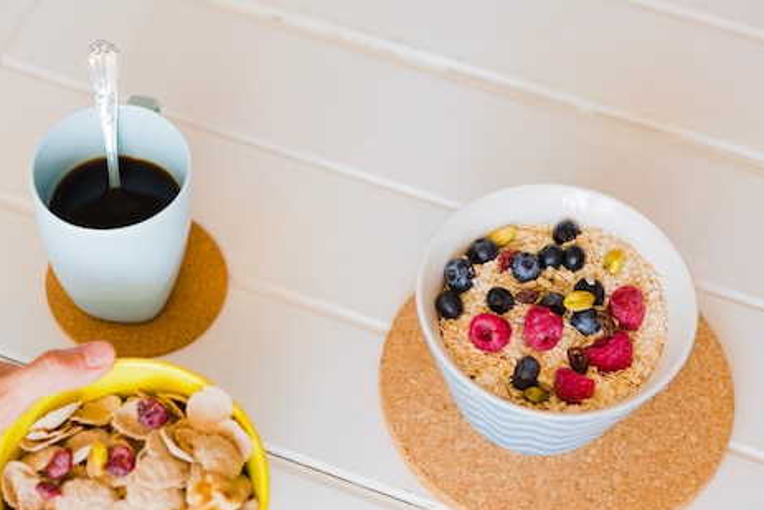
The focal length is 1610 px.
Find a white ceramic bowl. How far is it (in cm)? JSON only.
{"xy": [538, 212], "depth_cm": 85.1}
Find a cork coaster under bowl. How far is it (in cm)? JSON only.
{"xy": [561, 481], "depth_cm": 84.9}
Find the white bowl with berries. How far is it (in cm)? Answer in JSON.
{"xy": [555, 314], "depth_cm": 81.4}
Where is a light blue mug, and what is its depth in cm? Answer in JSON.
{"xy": [122, 250], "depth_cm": 82.8}
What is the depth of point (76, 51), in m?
1.008
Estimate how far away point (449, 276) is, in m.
0.833
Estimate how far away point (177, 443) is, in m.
0.794
